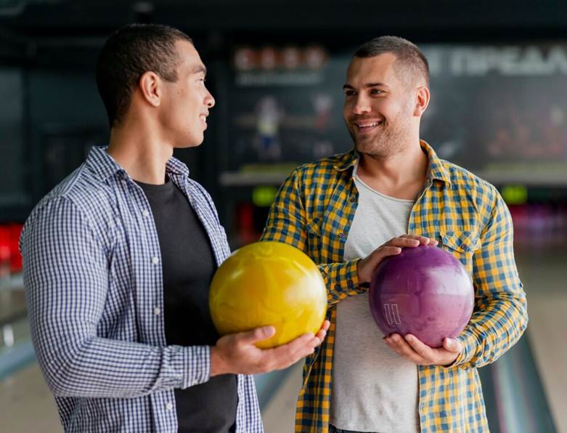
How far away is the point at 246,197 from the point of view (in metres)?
9.16

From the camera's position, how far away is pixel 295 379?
4660 millimetres

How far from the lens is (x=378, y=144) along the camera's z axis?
1.83 metres

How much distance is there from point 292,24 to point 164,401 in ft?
23.9

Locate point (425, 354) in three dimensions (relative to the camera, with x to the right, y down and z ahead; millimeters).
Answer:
(304, 296, 1596)

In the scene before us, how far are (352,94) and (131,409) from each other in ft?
3.08

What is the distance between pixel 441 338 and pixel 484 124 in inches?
299

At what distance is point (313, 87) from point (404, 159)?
23.9 feet

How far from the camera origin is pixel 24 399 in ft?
14.2

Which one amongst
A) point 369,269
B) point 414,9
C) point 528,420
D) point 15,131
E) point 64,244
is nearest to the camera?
point 64,244

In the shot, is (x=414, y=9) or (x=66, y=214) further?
(x=414, y=9)

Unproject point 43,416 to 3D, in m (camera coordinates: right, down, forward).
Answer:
(-1.31, 1.09, 4.03)

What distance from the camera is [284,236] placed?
6.06 feet

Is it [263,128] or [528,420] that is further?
[263,128]

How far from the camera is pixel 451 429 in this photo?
5.60ft

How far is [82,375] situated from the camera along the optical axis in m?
1.27

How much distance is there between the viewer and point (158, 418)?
1385 mm

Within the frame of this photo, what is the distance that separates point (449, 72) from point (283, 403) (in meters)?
5.81

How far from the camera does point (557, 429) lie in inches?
144

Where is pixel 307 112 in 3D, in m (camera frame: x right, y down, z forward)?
(0.29, -1.26, 9.05)

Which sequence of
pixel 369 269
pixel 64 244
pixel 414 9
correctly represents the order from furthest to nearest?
pixel 414 9, pixel 369 269, pixel 64 244

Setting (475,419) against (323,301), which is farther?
(475,419)

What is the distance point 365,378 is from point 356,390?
0.12ft
